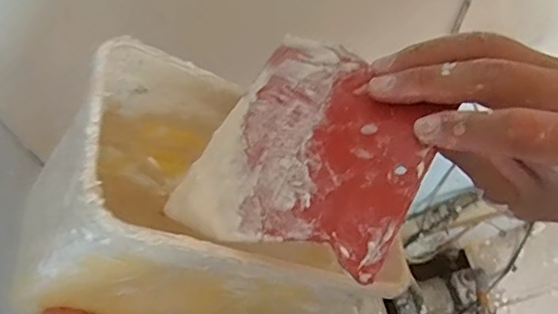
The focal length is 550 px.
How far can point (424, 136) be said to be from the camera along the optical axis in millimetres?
245

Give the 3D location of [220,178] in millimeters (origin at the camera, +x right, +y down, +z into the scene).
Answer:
(-28, 11, 266)

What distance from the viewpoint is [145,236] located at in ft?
0.738

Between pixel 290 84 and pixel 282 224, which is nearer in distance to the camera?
pixel 282 224

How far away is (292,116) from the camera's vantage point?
278 millimetres

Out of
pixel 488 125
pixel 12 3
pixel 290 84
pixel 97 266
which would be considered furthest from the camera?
pixel 12 3

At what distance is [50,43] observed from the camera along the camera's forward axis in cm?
47.1

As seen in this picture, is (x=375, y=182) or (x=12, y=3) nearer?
(x=375, y=182)

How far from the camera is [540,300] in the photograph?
1463mm

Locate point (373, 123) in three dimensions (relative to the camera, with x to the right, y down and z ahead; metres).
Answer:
(0.045, -0.016, 0.261)

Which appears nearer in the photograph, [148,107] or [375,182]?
[375,182]

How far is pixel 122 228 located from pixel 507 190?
180 mm

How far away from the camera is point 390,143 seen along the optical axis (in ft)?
0.830

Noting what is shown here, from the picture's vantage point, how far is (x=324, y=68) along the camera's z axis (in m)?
0.290

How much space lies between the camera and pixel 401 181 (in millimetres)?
241

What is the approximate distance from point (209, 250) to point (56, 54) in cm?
31.7

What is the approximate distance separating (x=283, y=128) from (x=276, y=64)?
0.151ft

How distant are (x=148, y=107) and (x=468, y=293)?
135.6cm

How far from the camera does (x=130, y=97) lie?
30.2cm

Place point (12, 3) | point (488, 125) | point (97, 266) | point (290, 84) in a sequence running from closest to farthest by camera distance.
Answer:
point (488, 125), point (97, 266), point (290, 84), point (12, 3)

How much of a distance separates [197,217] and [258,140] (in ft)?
0.161

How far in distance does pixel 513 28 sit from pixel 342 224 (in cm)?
53.3

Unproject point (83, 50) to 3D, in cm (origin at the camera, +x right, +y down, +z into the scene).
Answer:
(-17.0, -9.3, 47.8)
